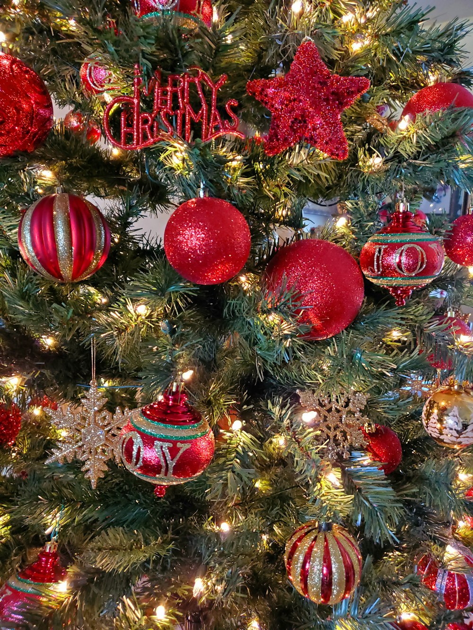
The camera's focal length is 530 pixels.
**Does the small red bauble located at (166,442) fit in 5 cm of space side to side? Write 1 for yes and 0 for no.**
0

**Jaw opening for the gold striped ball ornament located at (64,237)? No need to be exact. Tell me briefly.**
The estimated width of the gold striped ball ornament located at (64,237) is 8 cm.

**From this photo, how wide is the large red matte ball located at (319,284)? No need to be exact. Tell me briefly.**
Edge to edge, the large red matte ball located at (319,284) spans 9 cm.

